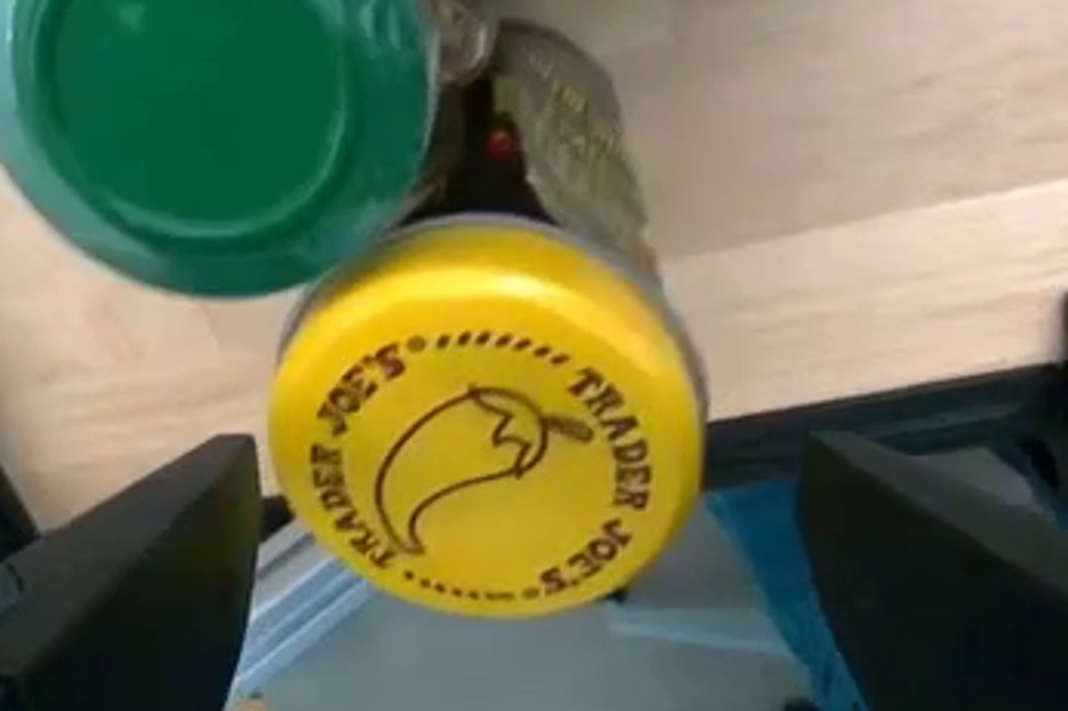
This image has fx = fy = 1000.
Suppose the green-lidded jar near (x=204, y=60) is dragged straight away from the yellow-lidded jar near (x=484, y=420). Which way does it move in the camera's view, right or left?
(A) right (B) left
B
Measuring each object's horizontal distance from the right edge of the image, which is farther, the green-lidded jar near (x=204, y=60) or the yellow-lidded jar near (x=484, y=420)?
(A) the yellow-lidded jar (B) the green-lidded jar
B
